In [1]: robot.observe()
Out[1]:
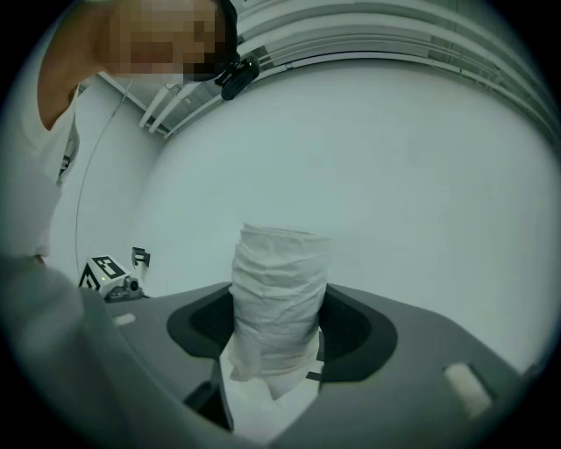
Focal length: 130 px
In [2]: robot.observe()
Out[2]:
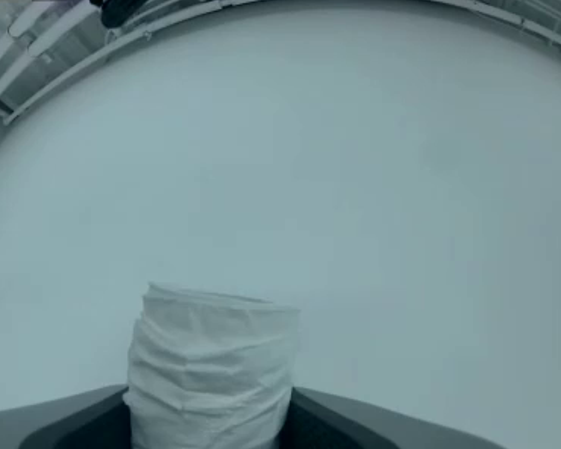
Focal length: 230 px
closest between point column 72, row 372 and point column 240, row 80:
point column 72, row 372
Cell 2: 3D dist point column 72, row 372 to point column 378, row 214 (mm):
666
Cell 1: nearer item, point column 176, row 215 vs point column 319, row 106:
point column 319, row 106
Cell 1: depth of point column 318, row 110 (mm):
487
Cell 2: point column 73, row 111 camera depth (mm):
819
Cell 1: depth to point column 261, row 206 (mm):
440
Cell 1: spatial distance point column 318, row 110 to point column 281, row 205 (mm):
496
